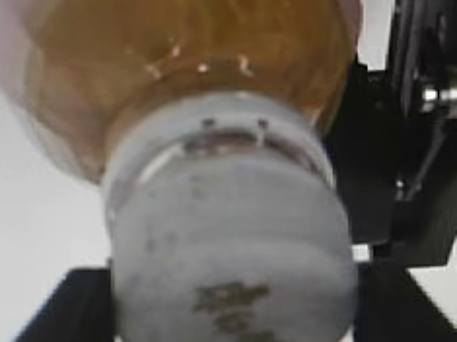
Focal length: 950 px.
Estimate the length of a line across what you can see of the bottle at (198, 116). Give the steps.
Real size ~ 4.7 cm
Endpoints: (24, 116), (331, 116)
Size in the image = 331 - 24 = 307 px
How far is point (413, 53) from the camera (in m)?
0.18
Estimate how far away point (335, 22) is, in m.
0.15
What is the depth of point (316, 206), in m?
0.11
